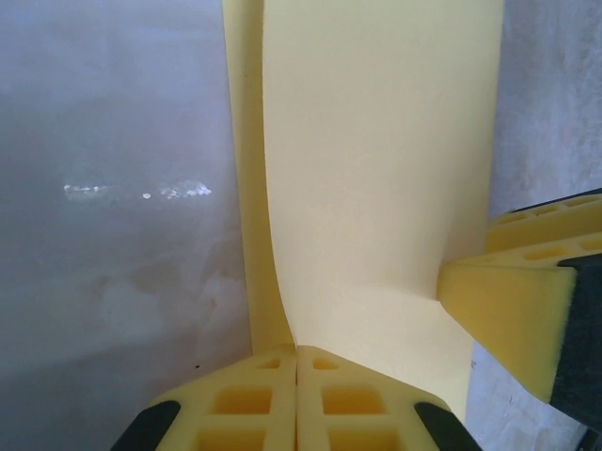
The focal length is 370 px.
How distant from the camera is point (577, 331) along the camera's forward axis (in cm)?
7.7

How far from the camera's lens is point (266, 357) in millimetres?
82

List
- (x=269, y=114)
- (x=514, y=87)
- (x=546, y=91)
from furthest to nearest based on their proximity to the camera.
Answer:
1. (x=546, y=91)
2. (x=514, y=87)
3. (x=269, y=114)

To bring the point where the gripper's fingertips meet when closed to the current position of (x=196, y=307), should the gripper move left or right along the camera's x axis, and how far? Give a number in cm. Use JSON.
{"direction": "left", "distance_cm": 2.3}

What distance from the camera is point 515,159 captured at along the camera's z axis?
0.197 meters

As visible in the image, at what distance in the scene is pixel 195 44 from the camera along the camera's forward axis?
3.03 inches

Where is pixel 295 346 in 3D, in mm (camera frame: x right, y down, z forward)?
(0, 28, 89)

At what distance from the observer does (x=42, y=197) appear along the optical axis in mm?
63

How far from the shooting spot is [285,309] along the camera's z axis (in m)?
0.102

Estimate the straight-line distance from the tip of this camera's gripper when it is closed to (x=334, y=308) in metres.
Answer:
0.025

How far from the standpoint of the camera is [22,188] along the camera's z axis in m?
0.061

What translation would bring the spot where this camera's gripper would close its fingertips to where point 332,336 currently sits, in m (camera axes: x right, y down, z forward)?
(0.011, -0.001, 0.021)

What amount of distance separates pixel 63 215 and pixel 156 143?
2.2 centimetres

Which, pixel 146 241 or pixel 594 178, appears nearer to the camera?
pixel 146 241

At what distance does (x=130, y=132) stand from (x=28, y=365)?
46 millimetres

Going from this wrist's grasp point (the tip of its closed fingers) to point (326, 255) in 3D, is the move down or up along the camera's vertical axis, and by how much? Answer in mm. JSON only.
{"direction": "up", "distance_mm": 26}

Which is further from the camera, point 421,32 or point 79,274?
point 421,32

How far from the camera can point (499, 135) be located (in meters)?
0.180

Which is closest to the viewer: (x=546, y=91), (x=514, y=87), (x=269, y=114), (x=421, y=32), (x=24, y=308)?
(x=24, y=308)

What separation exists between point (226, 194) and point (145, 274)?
0.082 ft

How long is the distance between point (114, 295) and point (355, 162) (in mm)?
76

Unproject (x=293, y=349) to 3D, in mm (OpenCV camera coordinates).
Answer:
(0, 28, 86)

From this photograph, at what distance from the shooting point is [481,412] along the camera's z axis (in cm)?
20.4

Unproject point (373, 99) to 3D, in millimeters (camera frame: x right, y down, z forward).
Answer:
(25, -41, 116)

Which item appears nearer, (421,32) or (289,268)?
(289,268)

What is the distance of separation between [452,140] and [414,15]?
0.162 ft

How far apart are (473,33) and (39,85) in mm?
156
